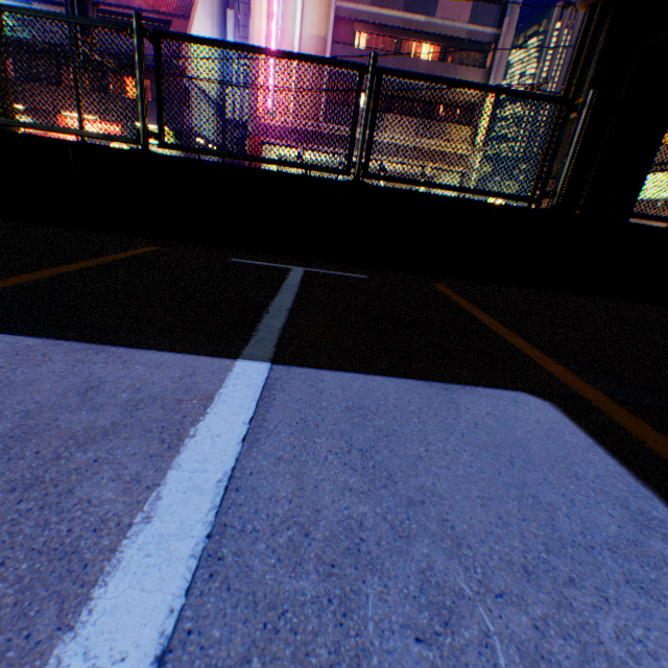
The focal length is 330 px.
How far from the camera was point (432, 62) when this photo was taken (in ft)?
68.0

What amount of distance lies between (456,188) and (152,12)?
27.8 metres

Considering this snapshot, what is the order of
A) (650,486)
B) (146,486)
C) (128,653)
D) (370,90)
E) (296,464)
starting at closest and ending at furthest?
(128,653) → (146,486) → (296,464) → (650,486) → (370,90)

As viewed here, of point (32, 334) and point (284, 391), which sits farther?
point (32, 334)

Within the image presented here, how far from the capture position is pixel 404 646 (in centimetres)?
53

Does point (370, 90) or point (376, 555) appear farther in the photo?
point (370, 90)

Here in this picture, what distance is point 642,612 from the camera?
2.06 ft

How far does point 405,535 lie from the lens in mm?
713

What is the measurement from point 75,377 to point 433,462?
45.8 inches

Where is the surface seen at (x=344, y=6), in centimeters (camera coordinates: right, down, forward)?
(65, -1933, 1973)

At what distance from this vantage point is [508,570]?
0.67 meters

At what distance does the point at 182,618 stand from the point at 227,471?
1.02 ft

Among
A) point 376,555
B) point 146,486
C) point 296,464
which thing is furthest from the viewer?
point 296,464

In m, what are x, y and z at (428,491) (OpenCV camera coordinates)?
(0.24, 0.40, 0.84)

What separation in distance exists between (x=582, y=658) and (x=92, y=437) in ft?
3.63

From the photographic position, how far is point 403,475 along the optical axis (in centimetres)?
88

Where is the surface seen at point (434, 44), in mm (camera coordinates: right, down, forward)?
(6488, -18658, 21516)

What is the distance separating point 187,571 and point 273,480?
0.83ft

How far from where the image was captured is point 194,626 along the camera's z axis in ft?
1.70

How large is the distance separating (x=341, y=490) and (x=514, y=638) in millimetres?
399

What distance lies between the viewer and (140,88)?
12.1 feet

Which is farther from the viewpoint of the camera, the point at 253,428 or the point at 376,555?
the point at 253,428

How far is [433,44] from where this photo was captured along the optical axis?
21.5m
